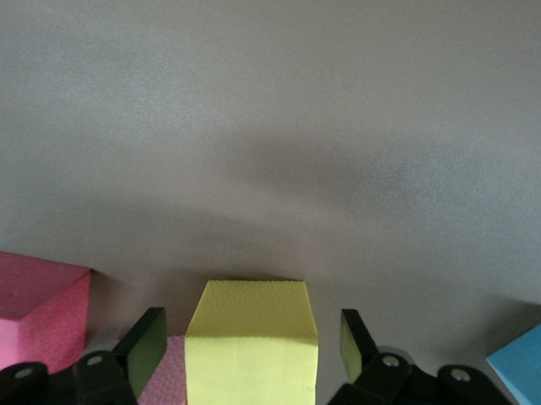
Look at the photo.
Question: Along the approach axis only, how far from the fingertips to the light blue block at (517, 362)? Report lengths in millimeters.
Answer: Roughly 37 mm.

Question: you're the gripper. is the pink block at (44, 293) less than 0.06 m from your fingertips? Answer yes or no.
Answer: No

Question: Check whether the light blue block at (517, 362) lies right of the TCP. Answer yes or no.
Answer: Yes

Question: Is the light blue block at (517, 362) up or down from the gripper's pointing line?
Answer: The gripper should go down.

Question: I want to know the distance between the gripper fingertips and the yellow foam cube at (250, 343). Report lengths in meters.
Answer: Looks like 0.017 m.

